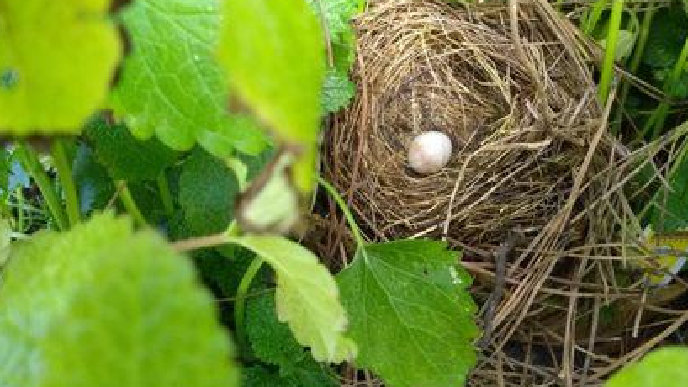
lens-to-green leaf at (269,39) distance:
31.9 centimetres
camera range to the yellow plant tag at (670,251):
60.6 centimetres
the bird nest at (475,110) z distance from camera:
64.2 centimetres
